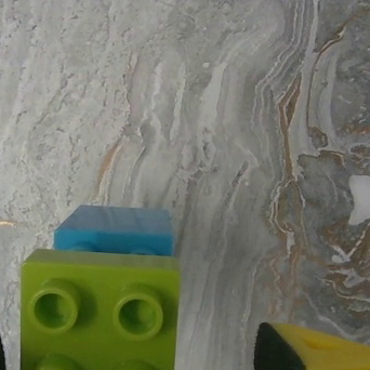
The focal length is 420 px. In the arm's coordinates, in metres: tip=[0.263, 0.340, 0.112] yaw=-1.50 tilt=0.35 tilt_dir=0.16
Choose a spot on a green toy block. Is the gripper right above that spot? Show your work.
Green toy block: at (101, 359)
Going straight down, the gripper lands at: (128, 346)
Offset right in the image ≈ -0.005 m
Offset up in the image ≈ 0.001 m
Image right, in the arm's axes = (cos(yaw), sin(yaw)) = (cos(-1.50), sin(-1.50)) = (0.071, -0.997)
Image up, in the arm's axes = (-sin(yaw), cos(yaw)) = (0.997, 0.071)
Move = offset right · image right + offset up · image up = -0.005 · (0.071, -0.997) + 0.001 · (0.997, 0.071) = (0.001, 0.005) m
New position = tip + move = (0.263, 0.340) + (0.001, 0.005) = (0.264, 0.345) m
Distance to move = √(0.001² + 0.005²) = 0.005 m
Lined up (within 0.02 m)? 0.005 < 0.02, so yes
